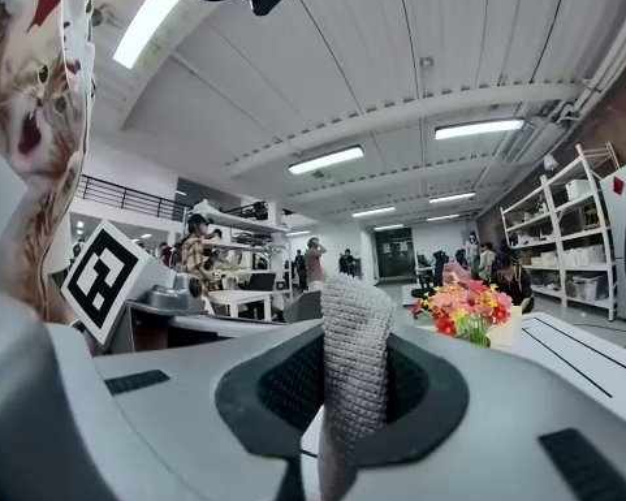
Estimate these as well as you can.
Q1. What is the true 3D distance from point [227, 80] to the flowers located at [462, 310]?
A1. approximately 2.6 meters

